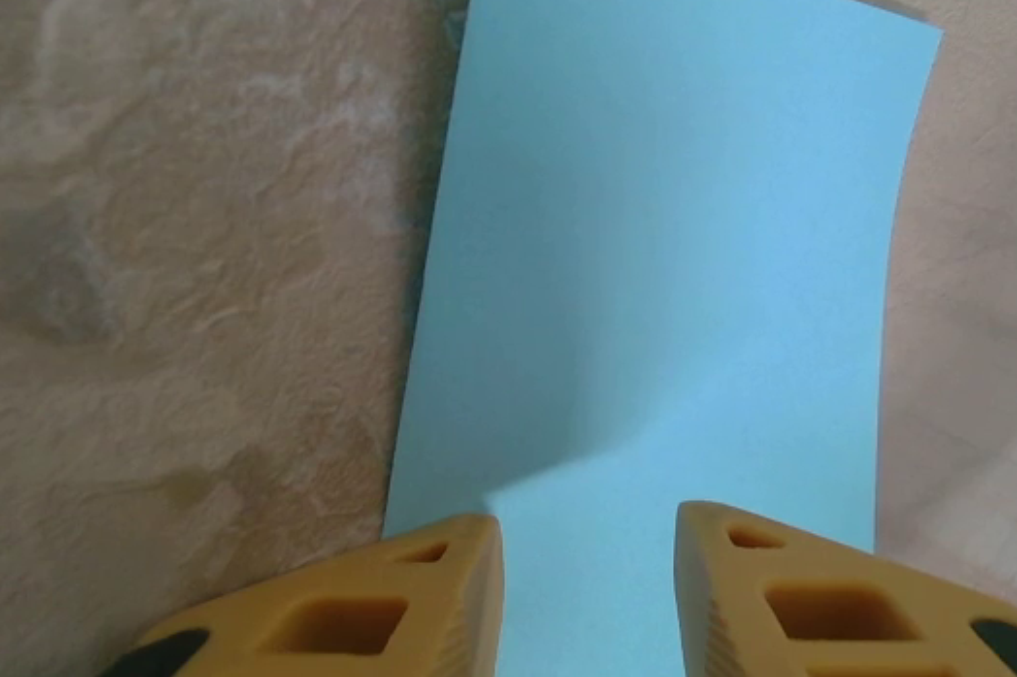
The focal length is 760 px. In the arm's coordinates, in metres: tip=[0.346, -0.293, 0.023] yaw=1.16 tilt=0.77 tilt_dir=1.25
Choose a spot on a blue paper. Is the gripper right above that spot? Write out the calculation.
Blue paper: at (651, 319)
Going straight down, the gripper lands at: (542, 509)
Gap right in the image: about 0.018 m
Gap up in the image: about 0.022 m
Image right, in the arm's axes = (cos(yaw), sin(yaw)) = (cos(1.16), sin(1.16)) = (0.399, 0.917)
Image up, in the arm's axes = (-sin(yaw), cos(yaw)) = (-0.917, 0.399)
Move = gap right * image right + gap up * image up = 0.018 * (0.399, 0.917) + 0.022 * (-0.917, 0.399) = (-0.013, 0.025) m
New position = tip + move = (0.346, -0.293) + (-0.013, 0.025) = (0.333, -0.268) m
Length of the move = sqrt((-0.013)^2 + 0.025^2) = 0.028 m
Lined up (within 0.02 m)? 0.028 >= 0.02, so no
